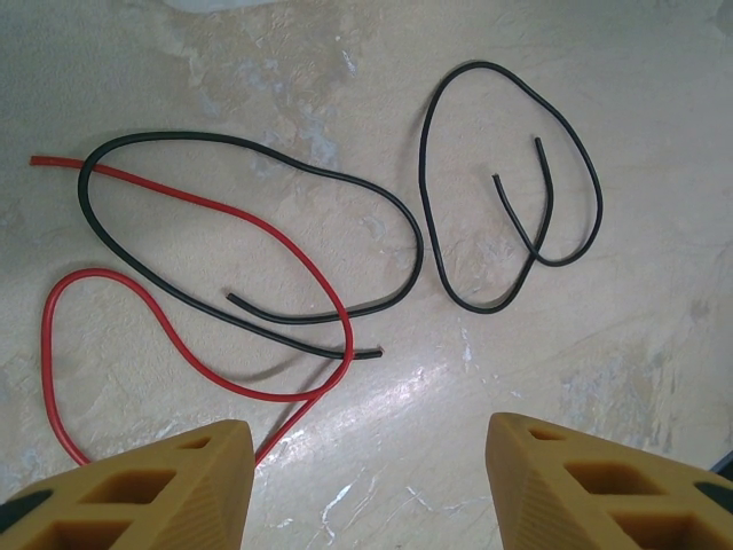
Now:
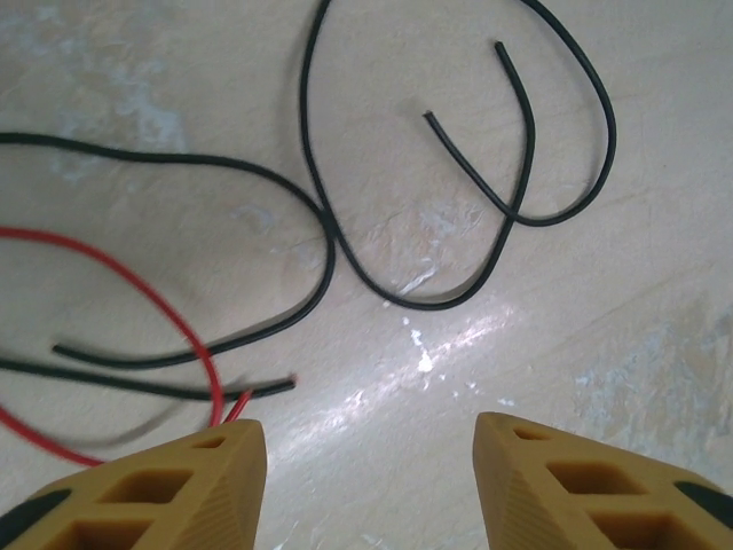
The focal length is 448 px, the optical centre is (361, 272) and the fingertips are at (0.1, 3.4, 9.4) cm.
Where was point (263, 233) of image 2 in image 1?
[377, 237]
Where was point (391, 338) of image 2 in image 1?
[447, 330]
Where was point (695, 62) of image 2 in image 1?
[649, 173]
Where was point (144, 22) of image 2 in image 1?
[328, 81]
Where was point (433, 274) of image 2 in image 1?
[480, 288]
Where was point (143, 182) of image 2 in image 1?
[307, 187]
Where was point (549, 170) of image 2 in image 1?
[558, 228]
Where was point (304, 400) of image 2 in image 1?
[384, 368]
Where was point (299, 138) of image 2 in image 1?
[417, 176]
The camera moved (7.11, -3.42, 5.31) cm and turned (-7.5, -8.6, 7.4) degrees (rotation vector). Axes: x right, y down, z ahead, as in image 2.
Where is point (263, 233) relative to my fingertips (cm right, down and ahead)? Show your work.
Match in image 1: (377, 237)
Lens distortion: small
With the camera's turn undone = (377, 237) rotated by (7.5, 8.6, -7.4) degrees = (437, 170)
Shift in x = 437 − 263 = 174 px
Pixels from centre = 437 − 361 = 76 px
Depth = (focal length × move right − pixels from centre × move ahead) / shift = (448 × 7.11 − 76 × 5.31) / 174 = (3185.28 − 403.56) / 174 = 2781.72 / 174 = 16.0 cm
Right of the camera = (x − centre x) × depth / focal length = (263 − 361) × 16.0 / 448 = -3.5 cm
Down from the camera = (y − centre y) × depth / focal length = (233 − 272) × 16.0 / 448 = -1.4 cm
From the fingertips = (right, down, depth) − fingertips = (-3.5, -1.4, 16.0) − (0.1, 3.4, 9.4) = (-3.6, -4.8, 6.6) cm
Between the fingers? no
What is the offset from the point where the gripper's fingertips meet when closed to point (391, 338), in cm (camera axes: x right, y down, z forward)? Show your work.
Match in image 1: (447, 330)
Lens distortion: small
With the camera's turn undone = (447, 330) rotated by (7.5, 8.6, -7.4) degrees = (522, 256)
Shift in x = 522 − 391 = 131 px
Pixels from centre = 522 − 361 = 161 px
Depth = (focal length × move right − pixels from centre × move ahead) / shift = (448 × 7.11 − 161 × 5.31) / 131 = (3185.28 − 854.91) / 131 = 2330.37 / 131 = 17.8 cm
Right of the camera = (x − centre x) × depth / focal length = (391 − 361) × 17.8 / 448 = 1.2 cm
Down from the camera = (y − centre y) × depth / focal length = (338 − 272) × 17.8 / 448 = 2.6 cm
From the fingertips = (right, down, depth) − fingertips = (1.2, 2.6, 17.8) − (0.1, 3.4, 9.4) = (1.1, -0.8, 8.4) cm
Between the fingers? no
